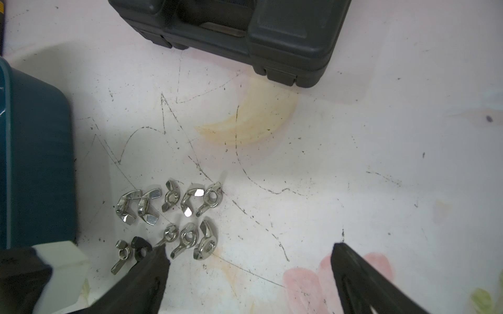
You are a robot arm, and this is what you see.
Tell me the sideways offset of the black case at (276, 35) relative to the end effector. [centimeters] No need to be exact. From here, 2 cm to the right.
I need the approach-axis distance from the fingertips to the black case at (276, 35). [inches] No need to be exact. 4 in from the fingertips.
